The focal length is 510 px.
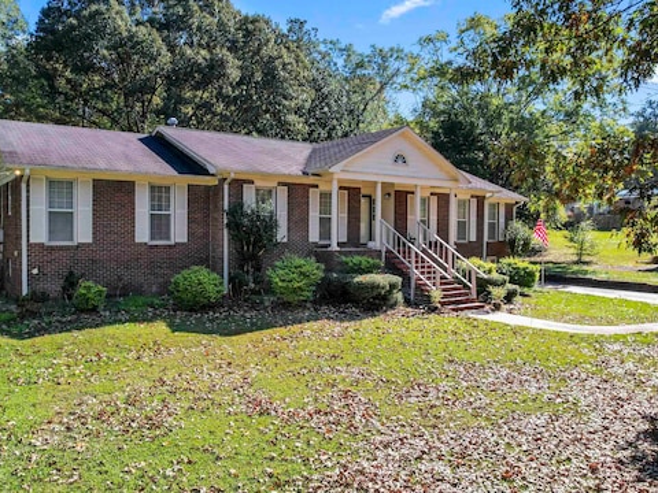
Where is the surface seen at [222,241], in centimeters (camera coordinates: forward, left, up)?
(1420, 297, 13)

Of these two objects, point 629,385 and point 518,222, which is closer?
point 629,385

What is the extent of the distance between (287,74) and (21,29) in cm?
1548

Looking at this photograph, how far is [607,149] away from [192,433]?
5.95m

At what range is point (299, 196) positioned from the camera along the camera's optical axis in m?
15.8

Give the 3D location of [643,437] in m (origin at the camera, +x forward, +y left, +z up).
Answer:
(6.68, -3.90, -2.38)

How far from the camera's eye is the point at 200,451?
5492mm

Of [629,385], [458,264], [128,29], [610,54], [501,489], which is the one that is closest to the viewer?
[501,489]

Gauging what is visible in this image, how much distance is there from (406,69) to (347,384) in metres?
36.3

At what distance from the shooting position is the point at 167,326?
11.0 metres

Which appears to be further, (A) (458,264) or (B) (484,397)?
(A) (458,264)

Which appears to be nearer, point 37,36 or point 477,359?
point 477,359

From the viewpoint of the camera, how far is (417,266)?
659 inches

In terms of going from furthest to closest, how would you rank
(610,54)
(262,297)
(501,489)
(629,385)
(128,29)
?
1. (128,29)
2. (262,297)
3. (629,385)
4. (610,54)
5. (501,489)

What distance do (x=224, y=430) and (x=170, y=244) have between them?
878 cm

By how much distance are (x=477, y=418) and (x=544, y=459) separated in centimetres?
117

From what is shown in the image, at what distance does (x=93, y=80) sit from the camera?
90.9ft

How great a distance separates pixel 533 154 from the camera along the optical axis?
6.78m

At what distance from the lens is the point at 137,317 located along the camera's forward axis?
38.1 ft

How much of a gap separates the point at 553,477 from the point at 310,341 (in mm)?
5629

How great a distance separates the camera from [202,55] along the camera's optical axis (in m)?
27.5

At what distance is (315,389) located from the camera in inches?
302

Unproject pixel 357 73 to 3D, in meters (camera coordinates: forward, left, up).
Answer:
(41.10, -2.19, 13.77)
